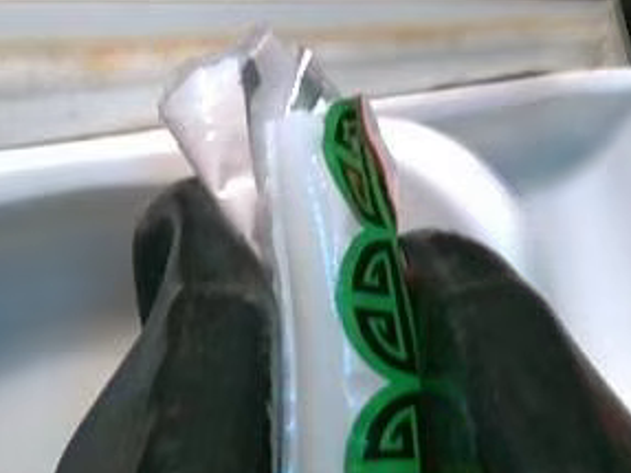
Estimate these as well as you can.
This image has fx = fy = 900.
Question: How far off is the spot at <394, 260> from whoever took this picture?
Answer: 8.0 cm.

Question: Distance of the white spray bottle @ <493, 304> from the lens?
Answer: No white spray bottle in view, so I can't say.

Question: distance camera the white packet @ <330, 394>
Answer: 7.3 cm.

Question: How far away from the viewer does the spot at <218, 254> sit?
Answer: 8.0 cm.

